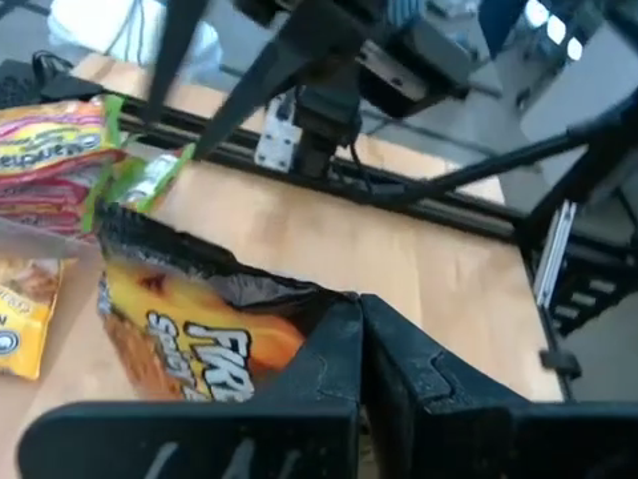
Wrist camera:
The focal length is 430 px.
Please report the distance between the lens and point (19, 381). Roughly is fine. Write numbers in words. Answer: thirty-seven centimetres
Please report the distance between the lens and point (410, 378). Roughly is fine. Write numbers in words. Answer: six centimetres
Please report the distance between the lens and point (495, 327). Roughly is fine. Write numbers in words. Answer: fifty-seven centimetres
